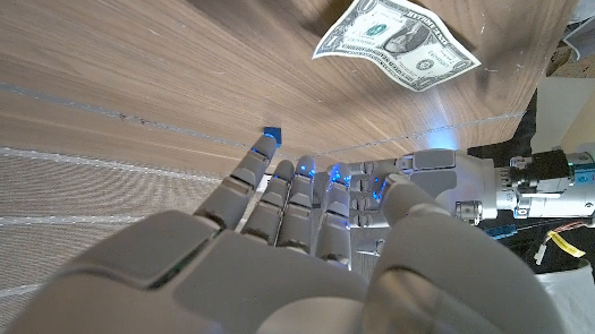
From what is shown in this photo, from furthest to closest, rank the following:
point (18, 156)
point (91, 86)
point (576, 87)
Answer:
point (576, 87) → point (18, 156) → point (91, 86)

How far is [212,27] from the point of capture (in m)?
0.20

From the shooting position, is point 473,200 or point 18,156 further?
point 18,156

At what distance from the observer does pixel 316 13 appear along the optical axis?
19.1 centimetres

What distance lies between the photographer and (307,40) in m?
0.22

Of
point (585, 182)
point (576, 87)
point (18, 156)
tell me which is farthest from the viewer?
point (576, 87)

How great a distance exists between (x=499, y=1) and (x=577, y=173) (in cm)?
14.3

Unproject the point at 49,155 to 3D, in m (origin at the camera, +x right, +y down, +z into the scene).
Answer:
(-0.448, -0.016, 0.500)

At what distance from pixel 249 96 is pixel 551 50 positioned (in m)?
0.31

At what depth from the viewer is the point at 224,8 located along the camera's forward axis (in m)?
0.19

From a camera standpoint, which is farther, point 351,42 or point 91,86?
point 91,86

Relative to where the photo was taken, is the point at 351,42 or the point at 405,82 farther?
the point at 405,82

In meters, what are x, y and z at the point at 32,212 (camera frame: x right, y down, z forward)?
(-0.457, 0.075, 0.471)

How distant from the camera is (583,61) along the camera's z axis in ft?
4.40

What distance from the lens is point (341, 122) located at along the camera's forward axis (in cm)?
40.3

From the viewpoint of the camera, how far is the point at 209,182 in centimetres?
74.8

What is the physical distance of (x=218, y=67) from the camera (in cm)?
25.3

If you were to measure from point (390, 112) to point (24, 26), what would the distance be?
36.9cm

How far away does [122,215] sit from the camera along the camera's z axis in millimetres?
574

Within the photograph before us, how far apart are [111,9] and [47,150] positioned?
43.4 centimetres

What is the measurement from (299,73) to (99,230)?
53.0cm

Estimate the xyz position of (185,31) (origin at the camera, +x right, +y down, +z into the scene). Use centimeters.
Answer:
(-8.4, -9.4, 20.7)

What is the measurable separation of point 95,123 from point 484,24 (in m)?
0.47
